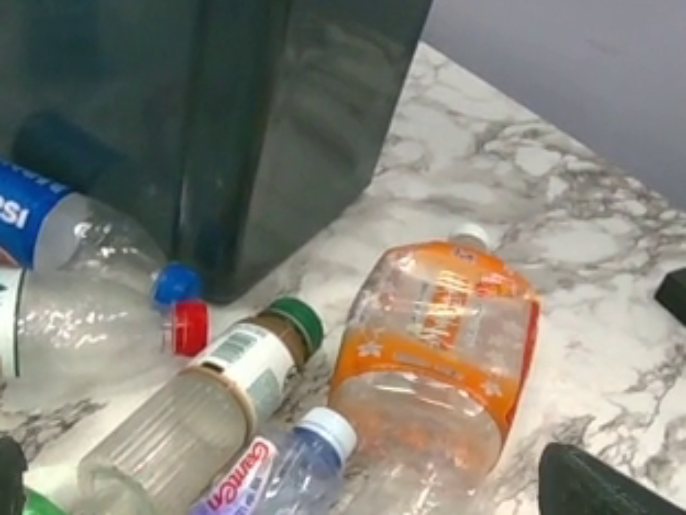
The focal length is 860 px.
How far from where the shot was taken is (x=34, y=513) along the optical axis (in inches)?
14.08

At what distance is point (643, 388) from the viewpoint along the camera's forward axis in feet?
1.927

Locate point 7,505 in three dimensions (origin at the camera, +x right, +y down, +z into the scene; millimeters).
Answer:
(-55, 41, 137)

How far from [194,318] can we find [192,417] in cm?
7.9

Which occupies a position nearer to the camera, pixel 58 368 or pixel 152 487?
pixel 152 487

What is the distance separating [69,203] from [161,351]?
4.35 inches

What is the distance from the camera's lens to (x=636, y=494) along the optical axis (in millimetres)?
116

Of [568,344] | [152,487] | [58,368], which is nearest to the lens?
[152,487]

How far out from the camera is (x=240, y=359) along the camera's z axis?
0.456 metres

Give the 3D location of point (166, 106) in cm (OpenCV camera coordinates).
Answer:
(-9.5, -8.0, 47.2)

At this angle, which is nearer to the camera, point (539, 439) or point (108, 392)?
point (108, 392)

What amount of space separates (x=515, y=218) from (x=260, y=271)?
0.247 m

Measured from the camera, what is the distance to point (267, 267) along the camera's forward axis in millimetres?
584

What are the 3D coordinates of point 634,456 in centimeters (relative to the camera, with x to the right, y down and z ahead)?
(18.3, 12.5, 53.5)

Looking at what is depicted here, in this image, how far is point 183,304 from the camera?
0.496 m

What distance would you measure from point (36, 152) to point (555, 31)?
1.767 feet

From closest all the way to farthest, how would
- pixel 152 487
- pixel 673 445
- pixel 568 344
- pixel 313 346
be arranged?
1. pixel 152 487
2. pixel 313 346
3. pixel 673 445
4. pixel 568 344

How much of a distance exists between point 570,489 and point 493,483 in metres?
0.379

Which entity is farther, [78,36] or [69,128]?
[69,128]

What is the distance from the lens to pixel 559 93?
2.932 feet

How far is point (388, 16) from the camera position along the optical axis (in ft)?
1.801

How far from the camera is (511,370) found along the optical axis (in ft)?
1.550

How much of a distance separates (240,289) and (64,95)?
0.158 meters
